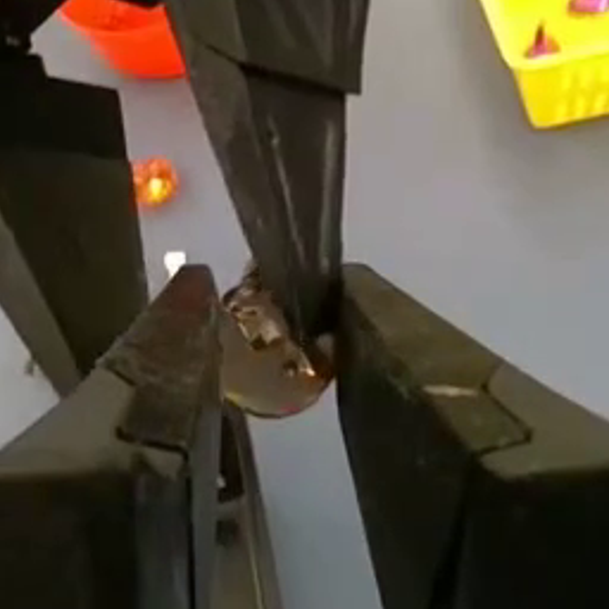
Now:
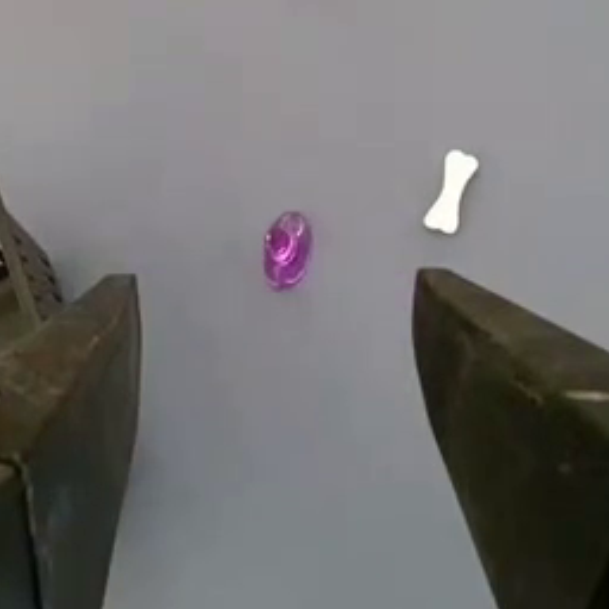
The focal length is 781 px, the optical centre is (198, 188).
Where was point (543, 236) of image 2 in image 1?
out of view
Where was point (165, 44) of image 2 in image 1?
hidden
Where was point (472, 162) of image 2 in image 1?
out of view
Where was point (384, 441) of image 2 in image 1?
out of view
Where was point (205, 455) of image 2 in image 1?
out of view
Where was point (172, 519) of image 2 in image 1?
out of view
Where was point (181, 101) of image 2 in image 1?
hidden
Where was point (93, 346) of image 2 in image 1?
on the gripper
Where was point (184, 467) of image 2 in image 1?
out of view
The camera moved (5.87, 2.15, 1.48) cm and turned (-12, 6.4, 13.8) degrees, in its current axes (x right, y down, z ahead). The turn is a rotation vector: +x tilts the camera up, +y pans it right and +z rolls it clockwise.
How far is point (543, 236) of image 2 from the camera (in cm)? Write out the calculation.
Same point in image 1: out of view, so can't triangulate
Depth ≈ 22.3 cm
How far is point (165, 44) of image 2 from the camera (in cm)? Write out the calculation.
Same point in image 1: hidden, so can't triangulate
Depth ≈ 28.8 cm
